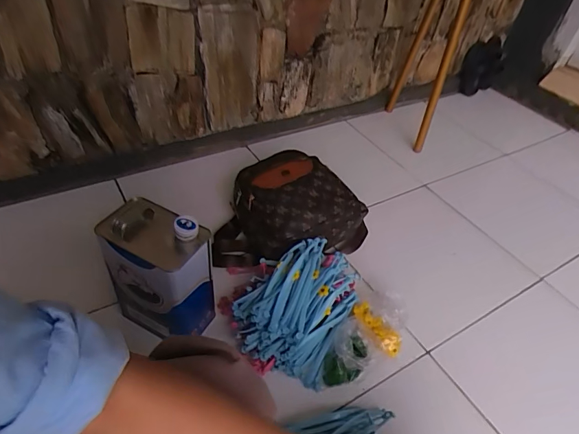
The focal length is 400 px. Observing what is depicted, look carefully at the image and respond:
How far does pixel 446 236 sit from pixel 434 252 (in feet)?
0.258

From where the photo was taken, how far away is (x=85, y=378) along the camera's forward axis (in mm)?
248

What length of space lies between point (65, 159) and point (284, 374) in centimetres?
70.4

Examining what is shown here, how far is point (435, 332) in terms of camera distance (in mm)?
826

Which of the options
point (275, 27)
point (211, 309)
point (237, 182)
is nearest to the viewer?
point (211, 309)

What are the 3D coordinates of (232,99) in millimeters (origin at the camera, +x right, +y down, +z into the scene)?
(-157, -324, 1105)

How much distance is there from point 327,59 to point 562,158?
83.7cm

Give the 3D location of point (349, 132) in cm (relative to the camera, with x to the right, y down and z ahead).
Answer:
(18.9, -26.4, 125.9)

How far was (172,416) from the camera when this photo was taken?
286mm

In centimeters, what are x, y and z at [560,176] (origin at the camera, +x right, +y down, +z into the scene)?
(84.6, -12.7, 125.2)

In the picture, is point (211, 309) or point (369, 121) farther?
point (369, 121)

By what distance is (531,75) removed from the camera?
1.530 meters

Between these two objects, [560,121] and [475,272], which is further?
[560,121]

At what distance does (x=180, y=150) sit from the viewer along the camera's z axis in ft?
3.576

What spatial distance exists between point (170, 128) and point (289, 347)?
0.645 meters

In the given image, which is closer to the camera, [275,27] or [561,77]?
[275,27]

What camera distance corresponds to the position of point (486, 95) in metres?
1.559

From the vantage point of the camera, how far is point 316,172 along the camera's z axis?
0.906 metres

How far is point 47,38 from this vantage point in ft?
2.594

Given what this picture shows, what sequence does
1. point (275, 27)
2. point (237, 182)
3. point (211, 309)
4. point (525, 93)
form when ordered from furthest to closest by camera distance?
point (525, 93)
point (275, 27)
point (237, 182)
point (211, 309)

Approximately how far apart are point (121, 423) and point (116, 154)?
2.784ft

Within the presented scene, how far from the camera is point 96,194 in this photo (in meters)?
1.013

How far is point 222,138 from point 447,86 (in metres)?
0.935
